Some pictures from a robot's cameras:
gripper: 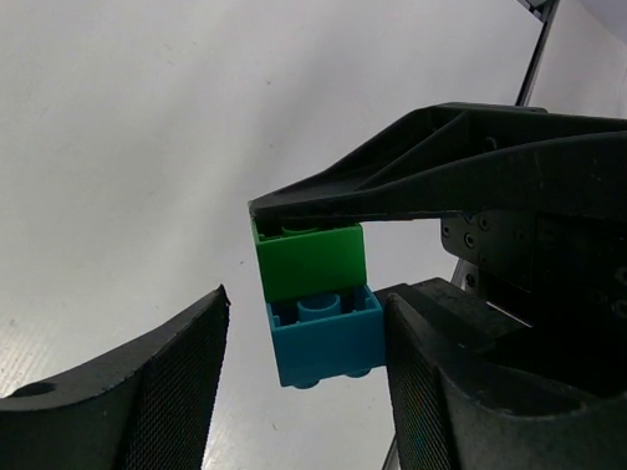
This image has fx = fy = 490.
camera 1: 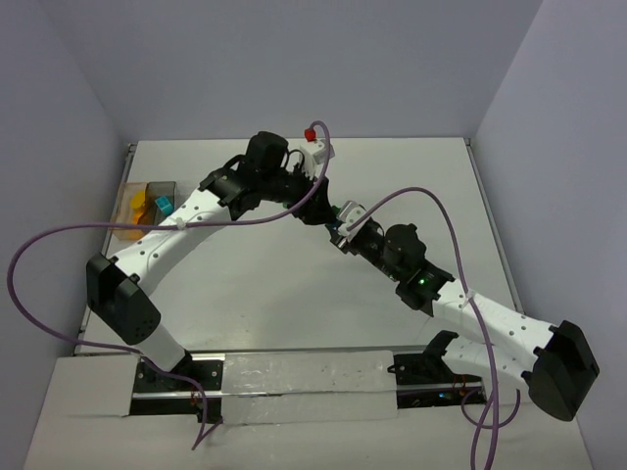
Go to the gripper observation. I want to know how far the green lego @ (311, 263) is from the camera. 0.143 meters
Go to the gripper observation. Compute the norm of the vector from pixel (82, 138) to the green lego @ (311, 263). 0.302 meters
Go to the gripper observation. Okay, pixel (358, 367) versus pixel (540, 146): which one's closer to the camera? pixel (540, 146)
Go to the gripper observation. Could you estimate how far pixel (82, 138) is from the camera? 0.374 meters
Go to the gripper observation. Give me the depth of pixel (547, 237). 0.151 meters
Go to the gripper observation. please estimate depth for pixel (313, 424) 0.409 meters
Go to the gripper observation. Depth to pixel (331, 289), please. 0.145 meters
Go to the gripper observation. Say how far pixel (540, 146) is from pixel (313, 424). 0.347 meters
